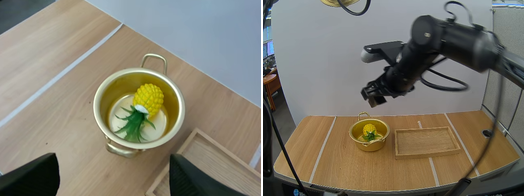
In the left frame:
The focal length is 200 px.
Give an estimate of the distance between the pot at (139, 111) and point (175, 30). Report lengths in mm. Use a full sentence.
The actual distance between the pot at (139, 111) and point (175, 30) is close to 217 mm.

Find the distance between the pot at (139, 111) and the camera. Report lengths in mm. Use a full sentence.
Seen from the camera, the pot at (139, 111) lies at a depth of 381 mm.

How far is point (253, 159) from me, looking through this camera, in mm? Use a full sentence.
Judging by eye, point (253, 159) is 382 mm from the camera.

